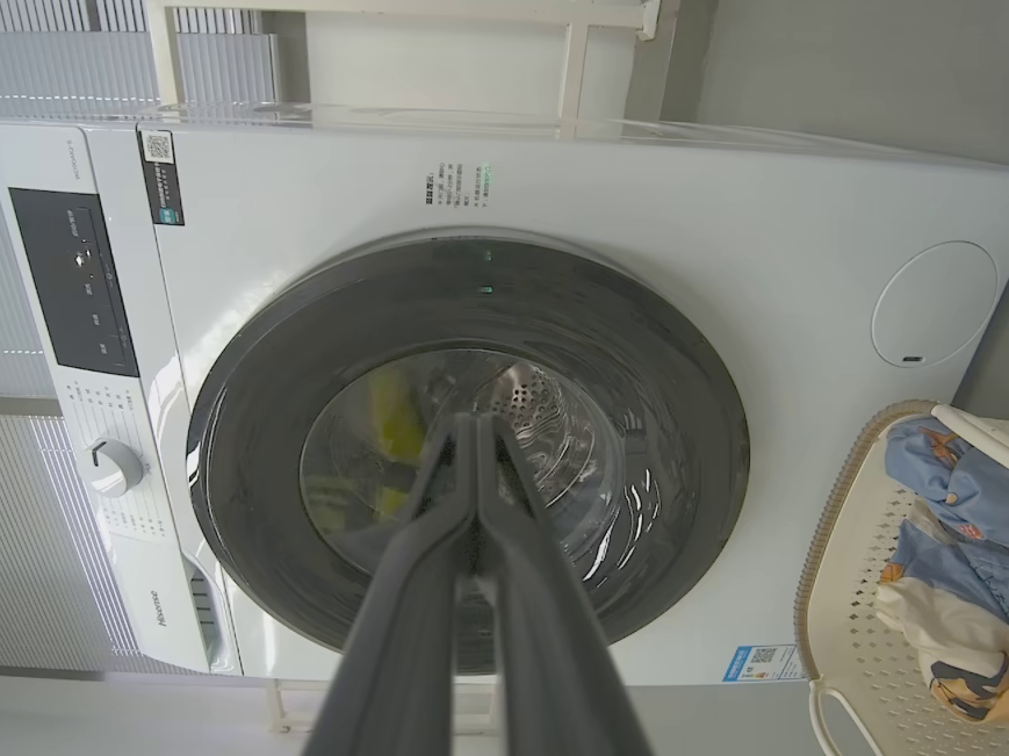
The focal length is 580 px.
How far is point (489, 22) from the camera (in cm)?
113.4
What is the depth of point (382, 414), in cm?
49.9
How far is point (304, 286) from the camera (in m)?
0.38
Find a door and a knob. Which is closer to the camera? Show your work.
Door: pixel (643, 383), depth ≈ 42.9 cm
Knob: pixel (115, 466), depth ≈ 49.7 cm
Comparison: 42.9 < 49.7
Answer: door
